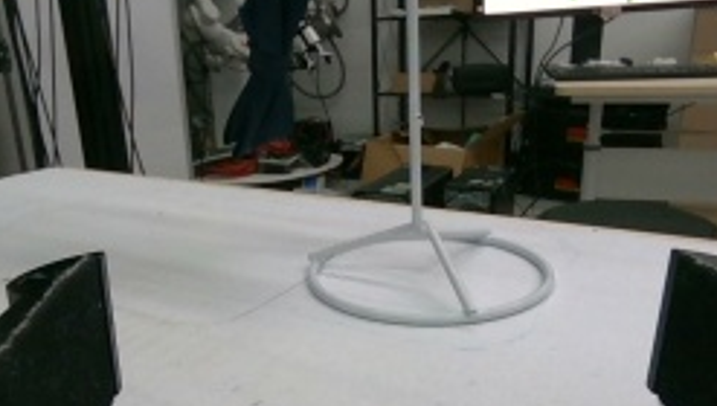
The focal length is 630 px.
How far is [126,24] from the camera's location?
2.40 m

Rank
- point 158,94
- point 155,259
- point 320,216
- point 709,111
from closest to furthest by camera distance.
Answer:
1. point 155,259
2. point 320,216
3. point 709,111
4. point 158,94

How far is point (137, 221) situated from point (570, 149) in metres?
2.50

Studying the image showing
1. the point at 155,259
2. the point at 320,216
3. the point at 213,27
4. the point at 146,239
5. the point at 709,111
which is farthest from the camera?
the point at 213,27

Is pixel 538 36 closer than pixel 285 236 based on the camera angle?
No

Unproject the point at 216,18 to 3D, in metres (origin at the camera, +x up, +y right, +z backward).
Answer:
(0.835, -0.650, -2.910)

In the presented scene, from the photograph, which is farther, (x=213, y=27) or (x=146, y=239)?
(x=213, y=27)

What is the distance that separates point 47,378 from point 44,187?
0.61 m

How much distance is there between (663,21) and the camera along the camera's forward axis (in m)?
2.64

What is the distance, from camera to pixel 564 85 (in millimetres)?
1416

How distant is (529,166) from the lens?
2820mm

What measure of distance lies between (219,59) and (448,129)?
3.672ft

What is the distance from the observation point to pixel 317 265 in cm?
37.3

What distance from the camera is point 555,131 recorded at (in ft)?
8.98

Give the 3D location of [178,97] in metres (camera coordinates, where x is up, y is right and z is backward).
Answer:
(0.457, -0.782, -2.736)

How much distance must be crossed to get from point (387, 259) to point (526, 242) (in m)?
0.09

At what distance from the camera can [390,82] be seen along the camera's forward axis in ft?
11.18

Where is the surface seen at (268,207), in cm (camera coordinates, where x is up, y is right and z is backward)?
(-0.4, -7.4, -51.8)

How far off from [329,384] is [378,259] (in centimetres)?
14.7

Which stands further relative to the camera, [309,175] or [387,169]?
[309,175]

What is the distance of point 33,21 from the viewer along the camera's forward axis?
1.82m

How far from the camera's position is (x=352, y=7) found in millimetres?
3414

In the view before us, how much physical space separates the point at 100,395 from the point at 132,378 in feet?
0.60
